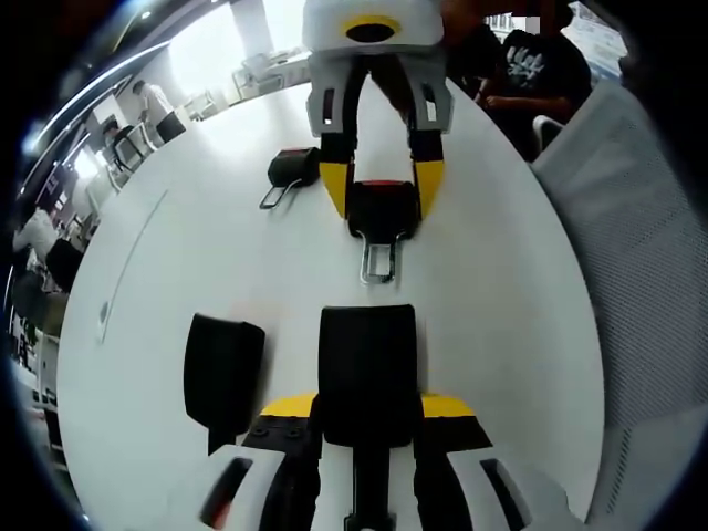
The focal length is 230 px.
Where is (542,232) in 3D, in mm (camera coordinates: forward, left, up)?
(164, -161, 44)

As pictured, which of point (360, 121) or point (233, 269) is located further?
point (360, 121)

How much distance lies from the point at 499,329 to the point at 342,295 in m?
0.108

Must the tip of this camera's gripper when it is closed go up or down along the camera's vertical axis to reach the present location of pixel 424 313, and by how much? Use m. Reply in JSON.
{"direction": "up", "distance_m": 0.038}

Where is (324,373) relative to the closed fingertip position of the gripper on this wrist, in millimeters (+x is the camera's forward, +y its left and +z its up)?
(-14, 22, 16)

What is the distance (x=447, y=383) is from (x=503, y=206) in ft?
0.532

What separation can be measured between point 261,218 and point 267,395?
0.155 meters

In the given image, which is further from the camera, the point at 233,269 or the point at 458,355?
the point at 233,269

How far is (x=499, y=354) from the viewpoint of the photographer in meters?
0.126

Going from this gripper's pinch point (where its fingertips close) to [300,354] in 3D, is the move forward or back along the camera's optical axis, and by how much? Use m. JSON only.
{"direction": "forward", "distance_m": 0.024}

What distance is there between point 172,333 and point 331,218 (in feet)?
0.587

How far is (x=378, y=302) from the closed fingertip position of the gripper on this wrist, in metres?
0.058

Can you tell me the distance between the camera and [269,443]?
0.201 ft

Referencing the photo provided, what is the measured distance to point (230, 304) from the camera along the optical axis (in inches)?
6.34

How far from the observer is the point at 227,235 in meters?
0.198

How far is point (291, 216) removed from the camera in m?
0.197

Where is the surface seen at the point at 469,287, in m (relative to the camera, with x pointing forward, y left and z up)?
(0.149, -0.072, -0.004)

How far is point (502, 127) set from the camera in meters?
0.729

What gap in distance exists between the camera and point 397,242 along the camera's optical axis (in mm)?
171

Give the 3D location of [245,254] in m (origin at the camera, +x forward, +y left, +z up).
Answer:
(0.182, 0.103, 0.023)

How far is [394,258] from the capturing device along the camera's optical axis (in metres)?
0.162

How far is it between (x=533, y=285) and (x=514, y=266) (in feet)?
0.071

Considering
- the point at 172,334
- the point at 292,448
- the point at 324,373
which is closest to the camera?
the point at 292,448

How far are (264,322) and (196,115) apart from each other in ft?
16.279

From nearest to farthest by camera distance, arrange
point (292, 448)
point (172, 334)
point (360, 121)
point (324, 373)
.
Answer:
point (292, 448) < point (324, 373) < point (172, 334) < point (360, 121)

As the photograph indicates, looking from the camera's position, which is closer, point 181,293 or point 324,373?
point 324,373

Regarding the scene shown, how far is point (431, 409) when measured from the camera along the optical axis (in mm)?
85
